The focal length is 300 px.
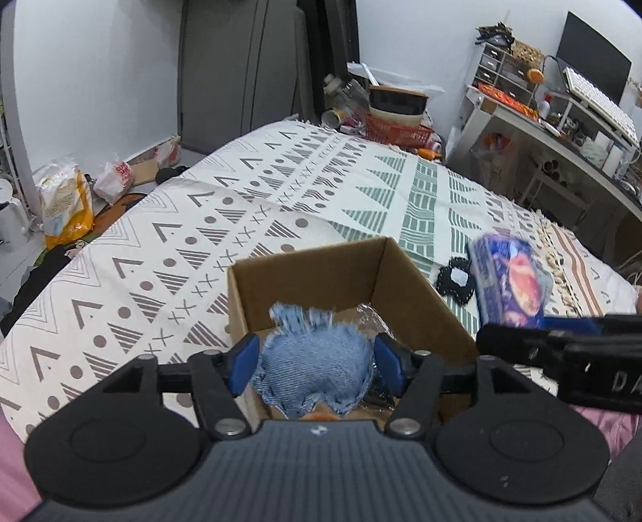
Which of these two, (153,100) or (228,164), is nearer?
(228,164)

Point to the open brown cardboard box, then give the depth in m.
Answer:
(417, 296), 0.252 m

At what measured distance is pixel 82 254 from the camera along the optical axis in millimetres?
315

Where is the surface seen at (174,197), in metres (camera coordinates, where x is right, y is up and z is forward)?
(-0.228, 0.112, 0.426)

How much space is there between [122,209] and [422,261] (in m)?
1.19

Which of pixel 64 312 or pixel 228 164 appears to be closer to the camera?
pixel 64 312

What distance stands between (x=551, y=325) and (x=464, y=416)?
0.429 ft

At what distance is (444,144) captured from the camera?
3.264ft

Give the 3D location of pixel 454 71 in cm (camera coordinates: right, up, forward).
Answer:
(50.2, 72.6, 84.5)

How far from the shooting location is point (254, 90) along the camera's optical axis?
1.19m

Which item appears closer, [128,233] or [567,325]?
[567,325]

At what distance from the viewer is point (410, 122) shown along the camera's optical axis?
67.6cm

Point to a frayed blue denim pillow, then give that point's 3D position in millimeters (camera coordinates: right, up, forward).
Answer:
(313,361), at (-2, -42, 131)

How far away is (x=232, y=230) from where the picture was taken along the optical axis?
1.303 ft

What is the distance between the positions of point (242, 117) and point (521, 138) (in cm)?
122.7

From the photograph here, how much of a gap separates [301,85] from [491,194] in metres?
0.59

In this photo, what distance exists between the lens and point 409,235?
453mm

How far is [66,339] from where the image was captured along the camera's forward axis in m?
0.24

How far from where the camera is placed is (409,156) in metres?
0.67
